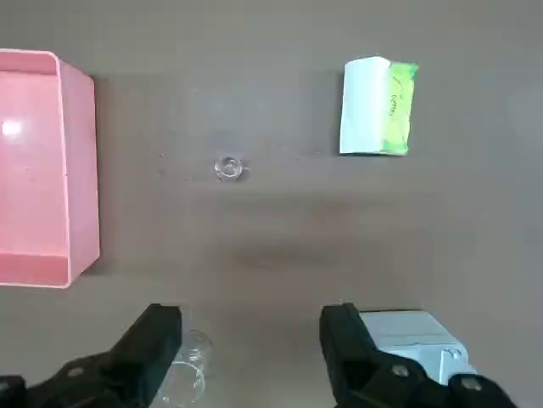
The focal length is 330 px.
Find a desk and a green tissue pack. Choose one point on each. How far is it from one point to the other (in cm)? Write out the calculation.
Desk: at (280, 246), depth: about 56.7 cm
Green tissue pack: at (379, 107), depth: about 45.6 cm
Offset across the image: about 24.8 cm
Depth offset = 56.7 - 45.6 = 11.1 cm
Distance = sqrt(offset across the image^2 + depth offset^2) = sqrt(24.8^2 + 11.1^2) = 27.2 cm
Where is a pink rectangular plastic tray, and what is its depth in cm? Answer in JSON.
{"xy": [81, 170], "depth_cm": 48.2}
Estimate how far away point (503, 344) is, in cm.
60.3
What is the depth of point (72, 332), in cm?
59.3
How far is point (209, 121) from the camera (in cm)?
52.9
